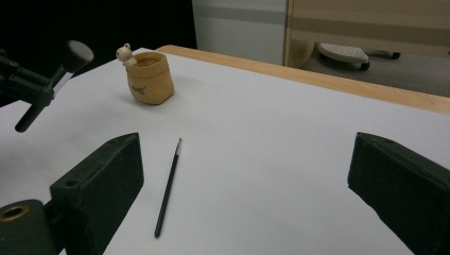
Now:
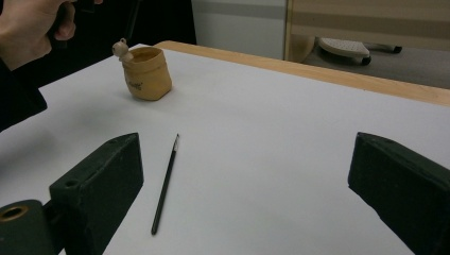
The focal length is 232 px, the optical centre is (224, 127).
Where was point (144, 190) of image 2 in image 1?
[146, 193]
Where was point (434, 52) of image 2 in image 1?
[432, 59]
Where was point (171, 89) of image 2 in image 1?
[173, 94]
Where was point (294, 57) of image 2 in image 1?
[293, 63]
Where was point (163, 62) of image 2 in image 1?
[166, 67]
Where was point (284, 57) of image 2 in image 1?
[284, 63]
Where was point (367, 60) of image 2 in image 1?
[366, 65]
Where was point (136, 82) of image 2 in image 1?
[139, 86]
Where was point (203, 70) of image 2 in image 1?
[204, 75]
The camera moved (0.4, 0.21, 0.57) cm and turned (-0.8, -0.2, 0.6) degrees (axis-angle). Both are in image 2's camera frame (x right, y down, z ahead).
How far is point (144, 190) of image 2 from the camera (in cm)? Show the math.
Same point in image 1: (146, 193)
Lens distortion: small
Corrected for the turn = (146, 193) rotated by (0.8, 0.2, -0.6) degrees = (148, 190)
Disparity in x = 148 - 144 = 4 px, too small to triangulate
Estimated depth ~ 26.9 cm
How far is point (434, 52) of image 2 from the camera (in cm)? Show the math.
Same point in image 1: (432, 59)
Lens distortion: small
Corrected for the turn = (432, 59) rotated by (0.8, 0.2, -0.6) degrees = (434, 53)
Disparity in y = 53 - 52 = 1 px, too small to triangulate
Estimated depth ~ 174.2 cm
